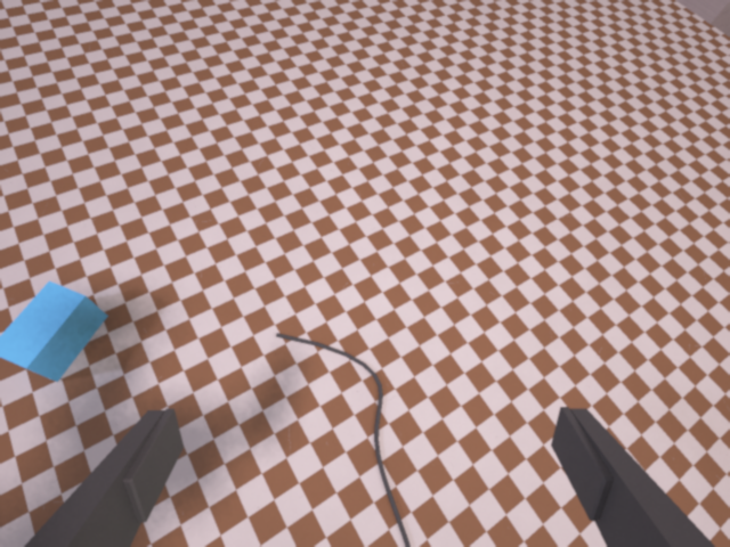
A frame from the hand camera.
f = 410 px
<question>Between the block at (51, 331) and the spot at (654, 362), how far is it? Answer in a sentence.</question>
<answer>The spot at (654, 362) and the block at (51, 331) sit about 0.486 meters from each other.</answer>
<question>Between the spot at (388, 311) and the spot at (66, 0), how far is it? Answer in a sentence.</question>
<answer>The spot at (66, 0) and the spot at (388, 311) sit about 0.568 meters from each other.</answer>
<question>Between the spot at (540, 470) and the spot at (83, 111), how far is it? Answer in a sentence.</question>
<answer>The spot at (83, 111) and the spot at (540, 470) sit about 0.551 meters from each other.</answer>
<question>Between the spot at (215, 192) and the spot at (171, 234), how far is it? Answer in a sentence.</question>
<answer>The spot at (171, 234) and the spot at (215, 192) sit about 0.060 meters from each other.</answer>
<question>Find the depth of the block at (51, 331). Answer in a sentence.</question>
<answer>From the viewpoint of this photo, the block at (51, 331) is 0.286 meters away.</answer>
<question>The spot at (215, 192) or the spot at (540, 470), which one's closer? Answer in a sentence.</question>
<answer>Of the spot at (540, 470) and the spot at (215, 192), the shallower in depth is the spot at (540, 470).</answer>
<question>Taking 0.8 meters as the threshold, is the spot at (171, 234) beyond it from the camera? Answer yes or no.</question>
<answer>No</answer>
